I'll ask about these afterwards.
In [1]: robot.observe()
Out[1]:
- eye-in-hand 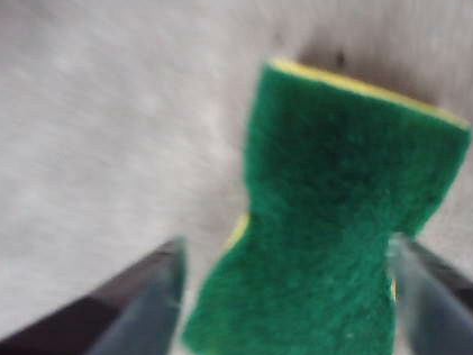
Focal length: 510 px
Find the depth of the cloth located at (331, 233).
~152 mm

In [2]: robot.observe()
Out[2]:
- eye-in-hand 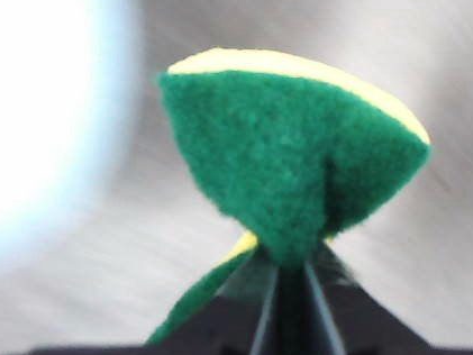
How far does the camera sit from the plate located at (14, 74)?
~348 mm

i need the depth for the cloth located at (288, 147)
~112 mm

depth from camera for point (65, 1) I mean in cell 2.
~344 mm

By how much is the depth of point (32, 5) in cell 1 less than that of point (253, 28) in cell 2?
100 mm

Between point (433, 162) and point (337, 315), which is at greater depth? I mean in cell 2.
point (433, 162)

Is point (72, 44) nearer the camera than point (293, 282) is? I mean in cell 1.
nope

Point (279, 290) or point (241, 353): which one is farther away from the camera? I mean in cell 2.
point (279, 290)

